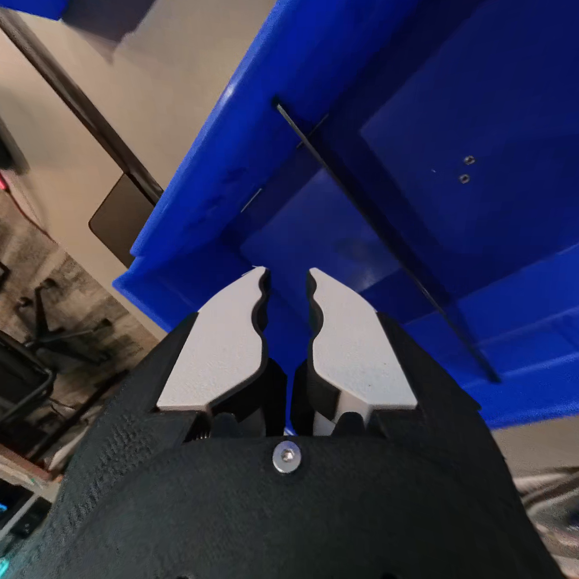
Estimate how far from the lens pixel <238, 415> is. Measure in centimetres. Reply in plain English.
Relative to the camera, pixel <238, 415> sits at a depth of 7.0 centimeters.

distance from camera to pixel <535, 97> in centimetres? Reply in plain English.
In this image, the depth of pixel <535, 97> is roughly 13.8 centimeters.

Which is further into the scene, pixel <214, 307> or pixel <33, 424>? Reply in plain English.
Given pixel <214, 307> and pixel <33, 424>, the farther one from the lens is pixel <33, 424>.

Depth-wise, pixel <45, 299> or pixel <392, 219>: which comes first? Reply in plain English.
Of pixel <392, 219> and pixel <45, 299>, the one nearer the lens is pixel <392, 219>.

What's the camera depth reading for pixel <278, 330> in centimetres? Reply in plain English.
Pixel <278, 330> has a depth from the camera of 23.4 centimeters.

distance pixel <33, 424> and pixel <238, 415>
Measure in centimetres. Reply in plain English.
The straight-line distance between pixel <33, 424> and pixel <238, 415> is 427.3 centimeters.

